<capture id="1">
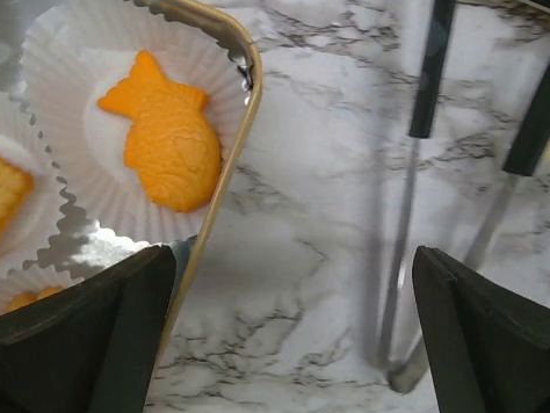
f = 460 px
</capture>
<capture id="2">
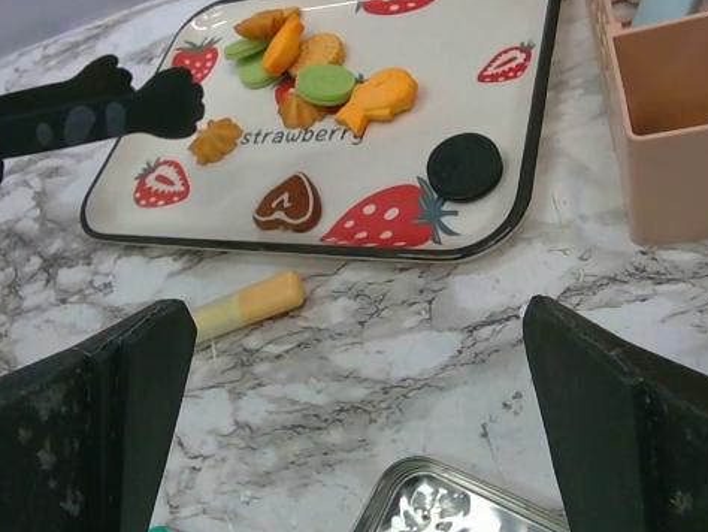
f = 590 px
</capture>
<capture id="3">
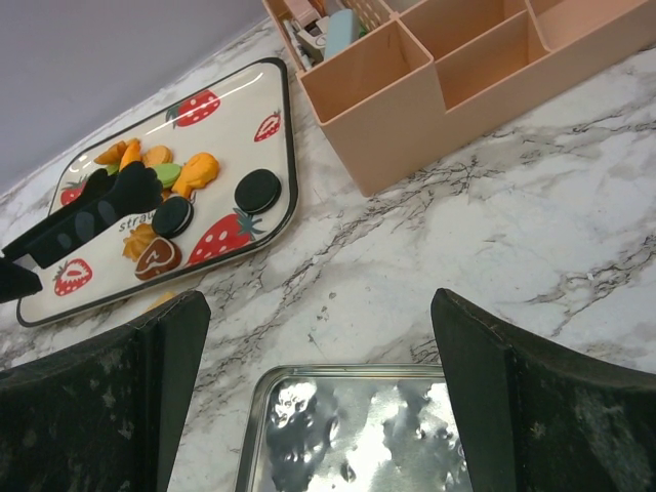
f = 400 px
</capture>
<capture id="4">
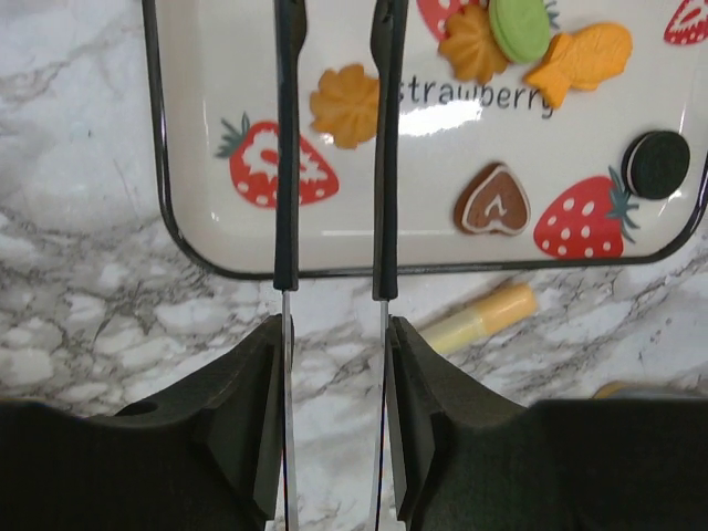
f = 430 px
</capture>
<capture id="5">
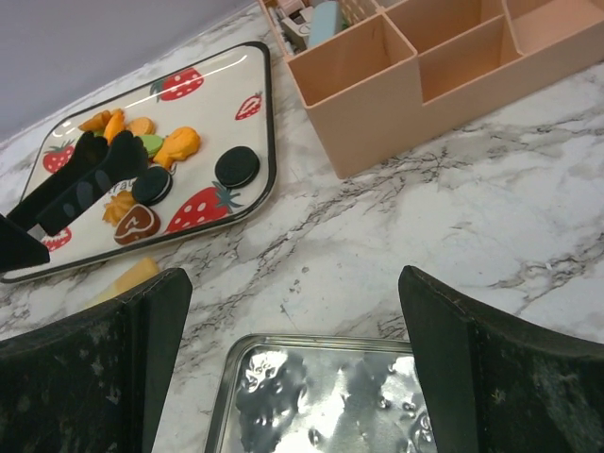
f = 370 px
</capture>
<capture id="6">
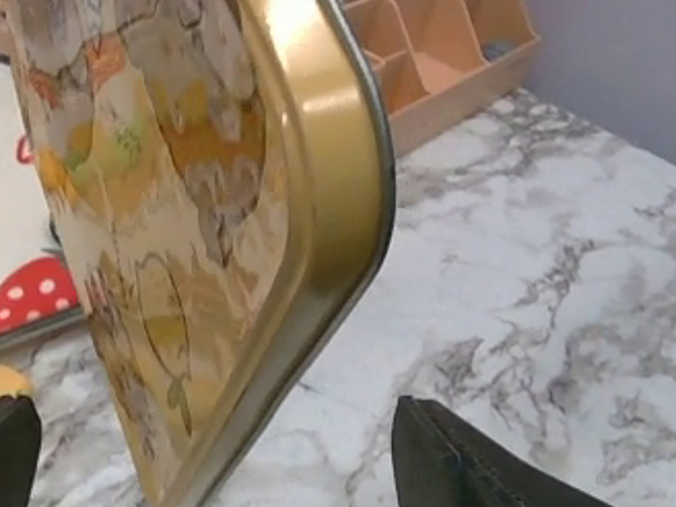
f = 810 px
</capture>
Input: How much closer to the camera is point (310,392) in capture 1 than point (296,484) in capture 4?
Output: 9.1 cm
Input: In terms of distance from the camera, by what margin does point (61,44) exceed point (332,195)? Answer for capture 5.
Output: 20.2 cm
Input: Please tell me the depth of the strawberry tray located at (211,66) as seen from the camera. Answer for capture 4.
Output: 21.5 cm
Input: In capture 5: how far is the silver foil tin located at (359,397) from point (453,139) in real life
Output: 21.7 cm
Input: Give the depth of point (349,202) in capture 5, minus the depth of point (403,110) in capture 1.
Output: 10.8 cm
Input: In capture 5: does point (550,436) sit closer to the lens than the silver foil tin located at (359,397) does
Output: Yep
